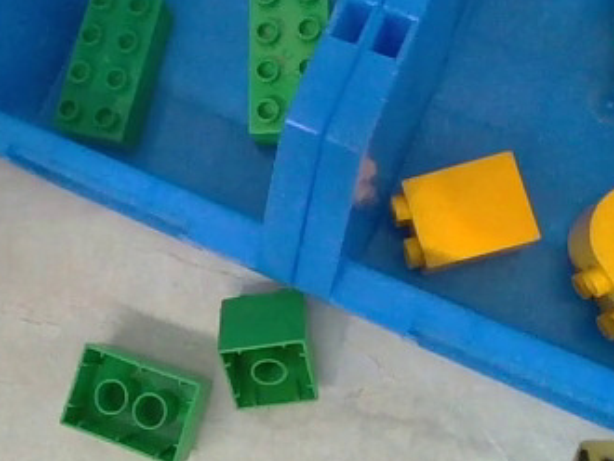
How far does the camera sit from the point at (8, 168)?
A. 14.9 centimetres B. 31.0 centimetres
B. 31.0 centimetres
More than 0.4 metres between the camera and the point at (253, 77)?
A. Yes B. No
B. No
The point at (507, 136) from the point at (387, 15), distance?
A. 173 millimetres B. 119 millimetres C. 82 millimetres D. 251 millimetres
B. 119 millimetres
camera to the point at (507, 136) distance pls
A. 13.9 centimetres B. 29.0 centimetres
B. 29.0 centimetres
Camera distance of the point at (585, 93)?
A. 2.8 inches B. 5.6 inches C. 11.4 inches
C. 11.4 inches
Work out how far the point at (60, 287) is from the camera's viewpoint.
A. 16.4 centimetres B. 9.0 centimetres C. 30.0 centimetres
C. 30.0 centimetres
